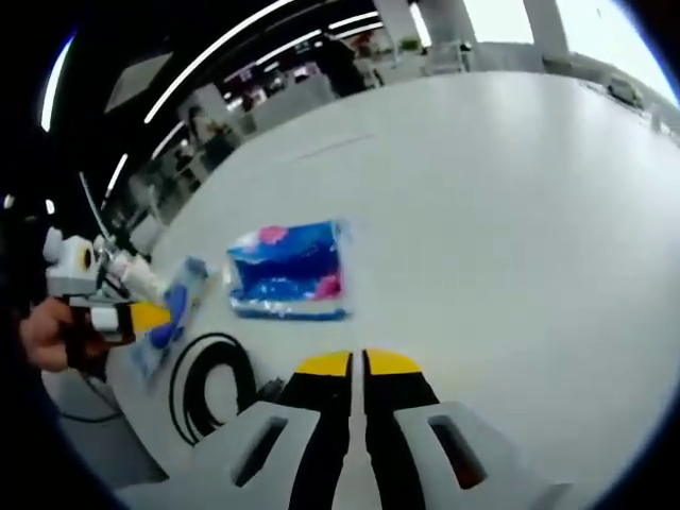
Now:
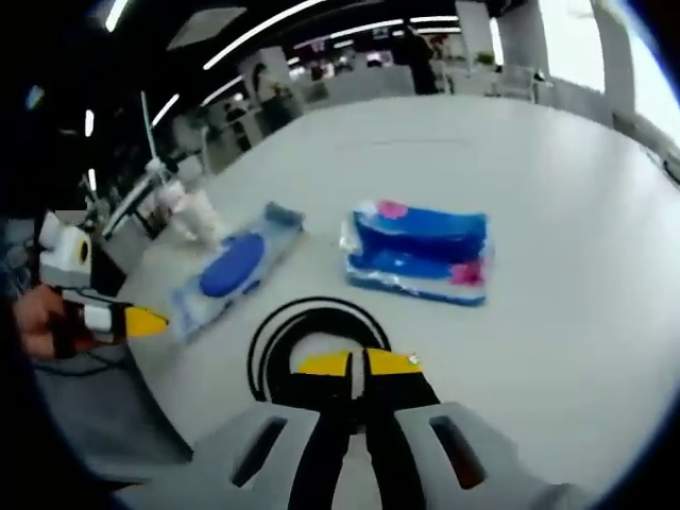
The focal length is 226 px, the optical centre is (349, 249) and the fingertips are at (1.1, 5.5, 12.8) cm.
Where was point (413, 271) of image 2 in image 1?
[281, 294]
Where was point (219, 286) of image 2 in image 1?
[161, 338]
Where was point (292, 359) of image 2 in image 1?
[206, 395]
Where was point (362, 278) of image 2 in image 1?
[244, 310]
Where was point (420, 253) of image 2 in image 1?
[290, 274]
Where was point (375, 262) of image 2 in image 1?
[251, 293]
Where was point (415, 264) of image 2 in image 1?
[284, 286]
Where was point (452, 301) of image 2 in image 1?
[316, 317]
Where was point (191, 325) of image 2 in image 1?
[147, 376]
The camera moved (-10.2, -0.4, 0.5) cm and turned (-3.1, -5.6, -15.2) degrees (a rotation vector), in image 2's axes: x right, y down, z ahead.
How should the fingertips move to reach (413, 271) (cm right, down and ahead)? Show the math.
Match in image 1: (281, 294)
Lens distortion: small
With the camera's turn undone = (281, 294) rotated by (3.1, 5.6, 15.2) degrees = (297, 265)
Disparity in x = 297 - 413 = -116 px
Pixels from centre = 297 - 349 = -52 px
Depth = (focal length × move right - pixels from centre × move ahead) / disparity = (226 × (-10.2) - (-52) × 0.5) / (-116) = (-2305.2 - (-26)) / (-116) = -2279.2 / (-116) = 19.6 cm
Right of the camera ≈ 5.8 cm
Down from the camera ≈ 2.0 cm
Offset = (right, down, depth) - fingertips = (5.8, 2.0, 19.6) - (1.1, 5.5, 12.8) = (4.7, -3.5, 6.8) cm
Between the fingers? no
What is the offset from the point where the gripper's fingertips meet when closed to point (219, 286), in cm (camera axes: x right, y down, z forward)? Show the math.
Match in image 1: (161, 338)
Lens distortion: too large to triangulate
Depth by eye ≈ 23.4 cm
Right of the camera ≈ -15.4 cm
Down from the camera ≈ 4.4 cm
Offset = (right, down, depth) - fingertips = (-15.4, 4.4, 23.4) - (1.1, 5.5, 12.8) = (-16.5, -1.1, 10.6) cm
Between the fingers? no
